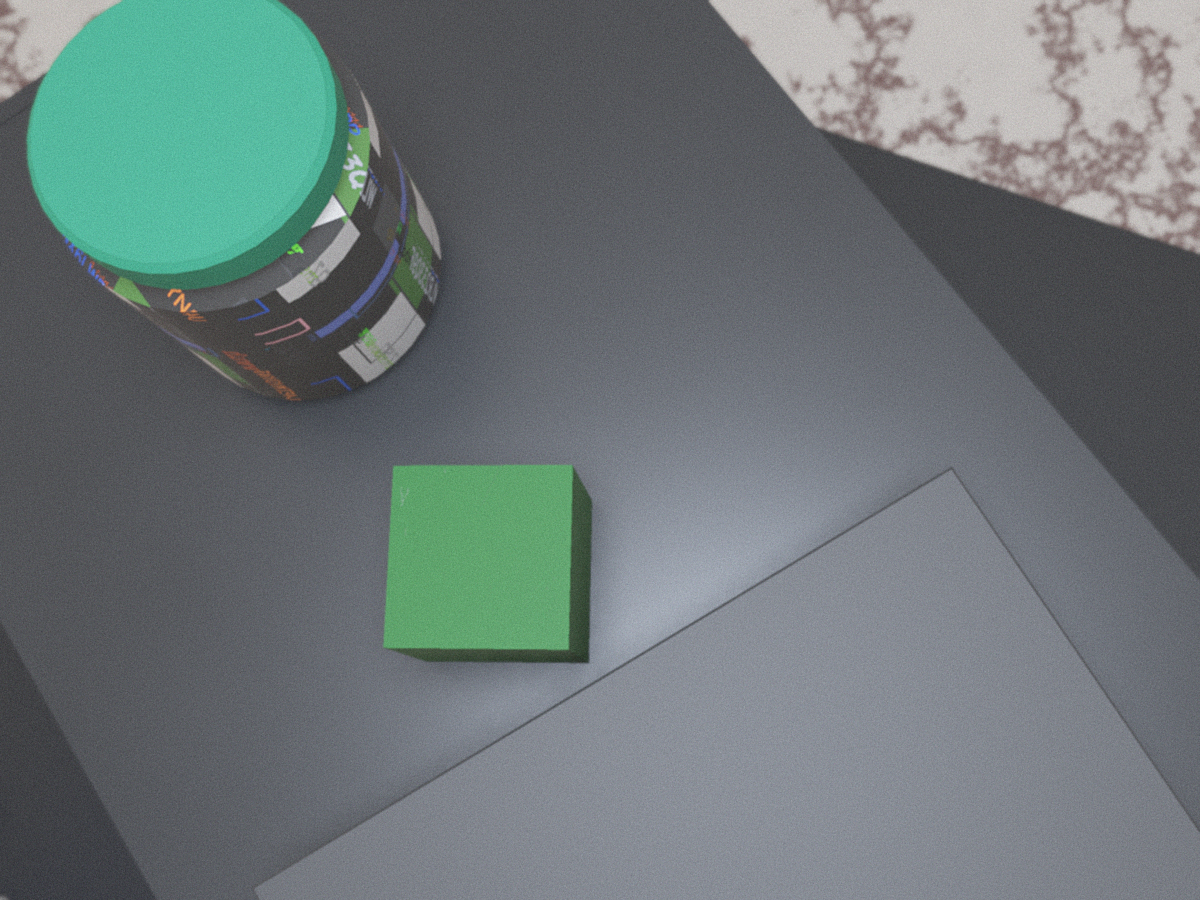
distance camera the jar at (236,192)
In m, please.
0.322 m.
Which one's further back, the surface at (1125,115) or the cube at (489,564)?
The surface at (1125,115).
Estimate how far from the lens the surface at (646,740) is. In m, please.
0.349 m.
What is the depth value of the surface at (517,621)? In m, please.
0.351 m.
